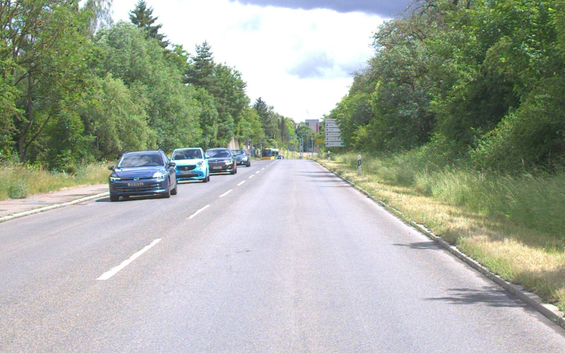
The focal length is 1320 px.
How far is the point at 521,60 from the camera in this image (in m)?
41.1

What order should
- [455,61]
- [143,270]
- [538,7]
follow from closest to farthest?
[143,270] → [538,7] → [455,61]

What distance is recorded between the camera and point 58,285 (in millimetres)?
14352

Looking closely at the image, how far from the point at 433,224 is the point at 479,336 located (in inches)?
515

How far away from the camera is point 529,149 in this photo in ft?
122

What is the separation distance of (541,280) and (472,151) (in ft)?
127

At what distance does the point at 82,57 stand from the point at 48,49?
1514mm

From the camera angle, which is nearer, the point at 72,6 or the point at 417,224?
the point at 417,224

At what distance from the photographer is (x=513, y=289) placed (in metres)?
13.9

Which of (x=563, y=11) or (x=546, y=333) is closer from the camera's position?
(x=546, y=333)

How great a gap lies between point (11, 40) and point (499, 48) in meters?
23.5

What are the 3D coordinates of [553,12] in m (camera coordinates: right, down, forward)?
(8.27, -4.97, 40.11)

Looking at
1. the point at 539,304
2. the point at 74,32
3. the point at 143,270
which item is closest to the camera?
the point at 539,304

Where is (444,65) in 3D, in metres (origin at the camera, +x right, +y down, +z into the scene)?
(6.62, -4.49, 53.95)

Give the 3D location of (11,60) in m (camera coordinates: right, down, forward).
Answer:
(-11.03, -4.69, 54.16)

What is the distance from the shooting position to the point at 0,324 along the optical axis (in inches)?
445

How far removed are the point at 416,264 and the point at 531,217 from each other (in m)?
8.24

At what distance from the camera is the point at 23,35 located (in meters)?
60.4

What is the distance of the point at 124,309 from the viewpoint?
12.2m

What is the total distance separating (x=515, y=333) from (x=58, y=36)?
52.2 m

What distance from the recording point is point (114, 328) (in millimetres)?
11003

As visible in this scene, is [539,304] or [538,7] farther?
[538,7]

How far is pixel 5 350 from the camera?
986 cm
